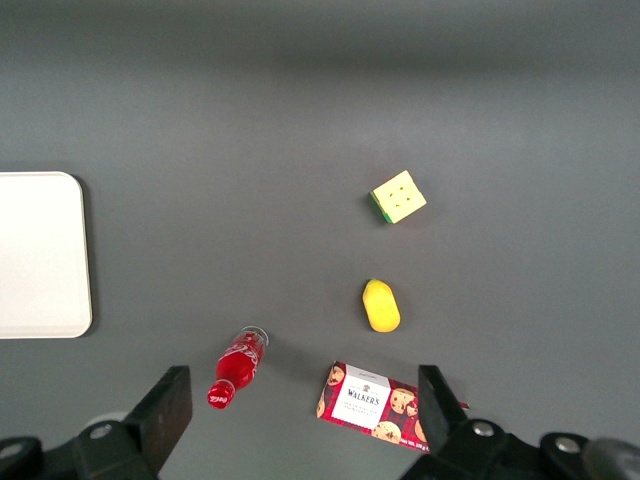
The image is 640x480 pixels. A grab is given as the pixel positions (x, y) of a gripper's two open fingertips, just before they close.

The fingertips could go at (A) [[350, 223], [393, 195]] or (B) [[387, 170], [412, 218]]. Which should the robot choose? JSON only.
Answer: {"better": "B", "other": "finger_hits_object"}

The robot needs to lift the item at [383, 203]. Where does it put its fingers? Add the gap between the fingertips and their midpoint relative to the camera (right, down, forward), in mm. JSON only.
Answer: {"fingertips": [[373, 211], [417, 184]], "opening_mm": 78, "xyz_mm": [108, -65, 586]}

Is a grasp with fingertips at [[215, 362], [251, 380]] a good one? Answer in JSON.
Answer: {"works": false, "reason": "slips"}

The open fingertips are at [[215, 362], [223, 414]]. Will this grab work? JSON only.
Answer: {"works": true}

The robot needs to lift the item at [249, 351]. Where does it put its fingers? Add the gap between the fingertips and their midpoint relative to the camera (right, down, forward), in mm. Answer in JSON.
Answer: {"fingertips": [[210, 372], [245, 390]], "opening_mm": 50, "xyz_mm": [-122, 178, 485]}

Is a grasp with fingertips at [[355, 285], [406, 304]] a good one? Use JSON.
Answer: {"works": true}

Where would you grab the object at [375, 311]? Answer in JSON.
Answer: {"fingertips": [[358, 309], [399, 297]]}

